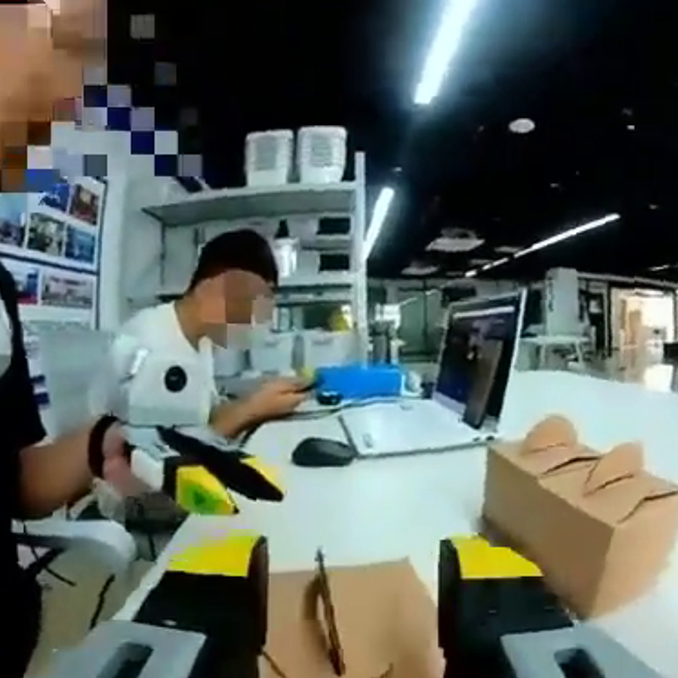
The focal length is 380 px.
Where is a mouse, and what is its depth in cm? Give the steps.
Pixel: (313, 453)
Edge pixels: (293, 451), (355, 451)
Size in the image = 355 - 293 = 62 px
Actual size: about 9.6 cm
Depth = focal length * actual size / size in the image = 380 * 9.6 / 62 = 58.8 cm
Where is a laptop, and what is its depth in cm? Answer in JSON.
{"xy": [458, 417], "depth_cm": 74.6}
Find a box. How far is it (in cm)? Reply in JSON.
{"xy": [595, 520], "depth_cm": 19.5}
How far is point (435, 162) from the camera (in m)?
3.471
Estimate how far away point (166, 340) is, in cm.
81.2
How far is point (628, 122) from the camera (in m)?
2.084
